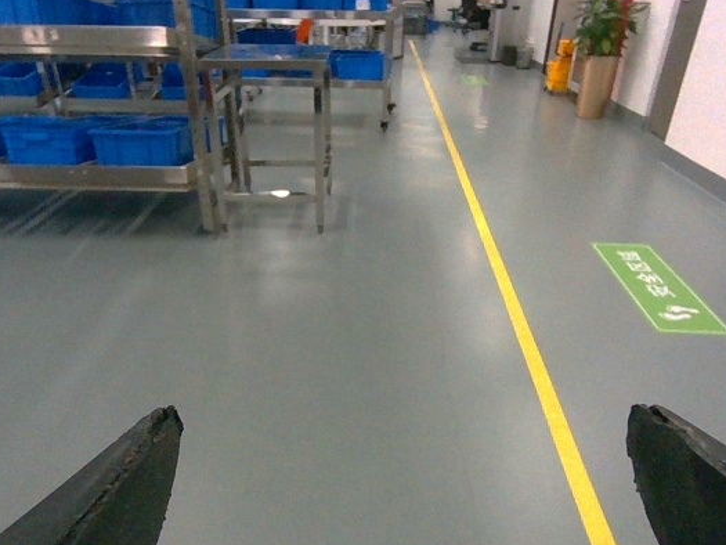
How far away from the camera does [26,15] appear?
217.7cm

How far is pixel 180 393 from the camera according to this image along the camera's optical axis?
64.11 inches

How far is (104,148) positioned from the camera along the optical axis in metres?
2.37

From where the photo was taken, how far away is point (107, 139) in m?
2.36

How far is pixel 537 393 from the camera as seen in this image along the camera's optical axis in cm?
166.6

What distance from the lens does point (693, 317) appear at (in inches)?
82.62

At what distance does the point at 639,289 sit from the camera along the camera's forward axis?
2282 mm

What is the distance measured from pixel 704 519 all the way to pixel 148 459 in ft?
0.28

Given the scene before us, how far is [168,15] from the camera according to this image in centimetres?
256.3

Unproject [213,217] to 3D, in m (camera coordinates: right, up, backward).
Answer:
(-0.712, 0.257, -2.652)

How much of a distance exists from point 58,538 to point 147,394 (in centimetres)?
169.9

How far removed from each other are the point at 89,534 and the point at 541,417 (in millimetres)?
1641

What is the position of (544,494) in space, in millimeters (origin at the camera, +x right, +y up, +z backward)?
(438, -539, -1323)

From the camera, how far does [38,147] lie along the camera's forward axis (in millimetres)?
2417

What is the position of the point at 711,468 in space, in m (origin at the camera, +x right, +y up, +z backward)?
(0.051, -0.029, -0.081)
